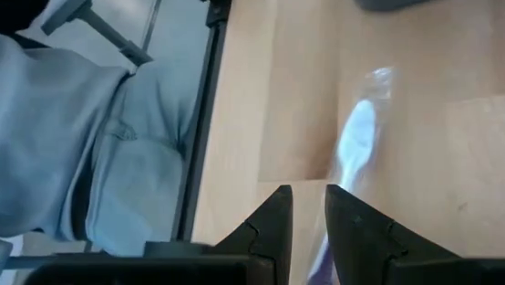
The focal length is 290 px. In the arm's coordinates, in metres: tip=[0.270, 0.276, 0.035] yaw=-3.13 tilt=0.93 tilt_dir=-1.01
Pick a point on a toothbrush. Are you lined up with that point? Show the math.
Toothbrush: at (356, 143)
Spot straight below the gripper: (344, 209)
Offset right in the image ~ 0.010 m
Offset up in the image ~ 0.030 m
Image right, in the arm's axes = (cos(yaw), sin(yaw)) = (cos(-3.13), sin(-3.13)) = (-1.000, -0.012)
Image up, in the arm's axes = (-sin(yaw), cos(yaw)) = (0.012, -1.000)
Move = offset right * image right + offset up * image up = 0.010 * (-1.000, -0.012) + 0.030 * (0.012, -1.000) = (-0.010, -0.030) m
Target = tip + move = (0.270, 0.276) + (-0.010, -0.030) = (0.260, 0.246) m
Distance to move = sqrt((-0.010)**2 + (-0.030)**2) = 0.032 m
Lined up (within 0.02 m)? 0.032 >= 0.02, so no
